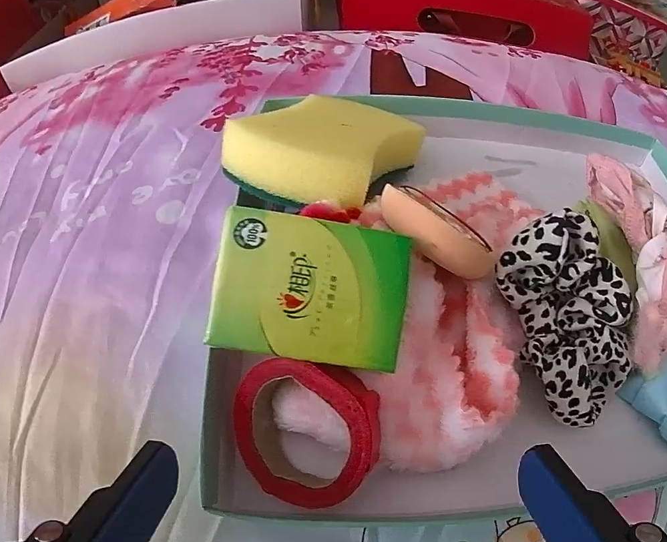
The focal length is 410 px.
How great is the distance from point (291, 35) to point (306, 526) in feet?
1.359

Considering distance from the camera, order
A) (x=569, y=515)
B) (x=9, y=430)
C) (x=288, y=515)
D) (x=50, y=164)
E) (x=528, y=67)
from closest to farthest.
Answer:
(x=569, y=515), (x=288, y=515), (x=9, y=430), (x=50, y=164), (x=528, y=67)

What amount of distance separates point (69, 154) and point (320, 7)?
0.410 m

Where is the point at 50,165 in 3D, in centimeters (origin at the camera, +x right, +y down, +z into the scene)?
(-23.1, -9.5, 27.2)

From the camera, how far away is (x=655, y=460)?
0.455 ft

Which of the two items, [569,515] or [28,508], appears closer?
[569,515]

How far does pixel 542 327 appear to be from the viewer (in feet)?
0.517

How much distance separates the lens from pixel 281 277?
0.130m

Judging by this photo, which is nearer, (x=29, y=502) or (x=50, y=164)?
(x=29, y=502)

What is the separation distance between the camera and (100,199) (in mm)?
244

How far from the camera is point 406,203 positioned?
0.145 m

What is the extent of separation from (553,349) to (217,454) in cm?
13.9

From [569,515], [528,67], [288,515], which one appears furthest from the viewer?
[528,67]

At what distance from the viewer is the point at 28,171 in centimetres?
27.0

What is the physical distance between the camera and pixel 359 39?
13.90 inches

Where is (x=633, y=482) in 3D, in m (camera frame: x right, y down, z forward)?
(0.142, 0.094, 0.135)

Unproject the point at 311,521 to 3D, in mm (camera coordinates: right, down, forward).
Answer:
(-8, 86, 124)

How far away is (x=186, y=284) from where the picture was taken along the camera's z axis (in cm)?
20.3

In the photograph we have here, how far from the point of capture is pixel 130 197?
24.3 centimetres

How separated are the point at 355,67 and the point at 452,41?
0.389ft

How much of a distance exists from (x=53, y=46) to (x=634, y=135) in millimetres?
608

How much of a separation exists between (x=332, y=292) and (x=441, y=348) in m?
0.050
